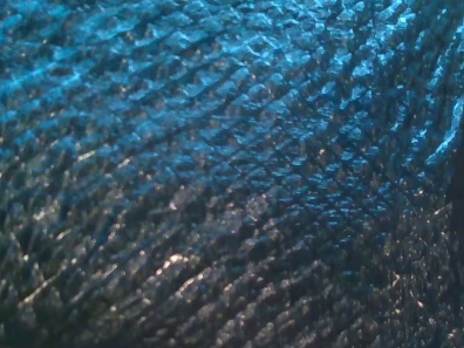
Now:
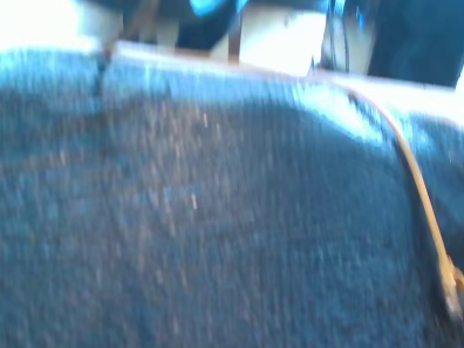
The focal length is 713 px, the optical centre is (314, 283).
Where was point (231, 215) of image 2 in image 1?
out of view
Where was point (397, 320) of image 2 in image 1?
out of view
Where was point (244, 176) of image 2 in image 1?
out of view
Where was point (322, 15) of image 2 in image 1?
out of view
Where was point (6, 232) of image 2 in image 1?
out of view
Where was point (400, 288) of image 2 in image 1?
out of view
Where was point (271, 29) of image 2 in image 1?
out of view
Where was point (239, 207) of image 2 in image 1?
out of view
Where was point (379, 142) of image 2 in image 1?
out of view
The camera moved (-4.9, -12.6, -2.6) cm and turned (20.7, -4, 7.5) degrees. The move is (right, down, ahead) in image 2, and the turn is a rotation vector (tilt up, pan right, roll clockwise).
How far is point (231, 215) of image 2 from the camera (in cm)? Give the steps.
In image 1: out of view, so can't triangulate
Depth ≈ 48.0 cm
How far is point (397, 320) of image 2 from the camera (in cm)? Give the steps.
In image 1: out of view, so can't triangulate
Depth ≈ 43.7 cm
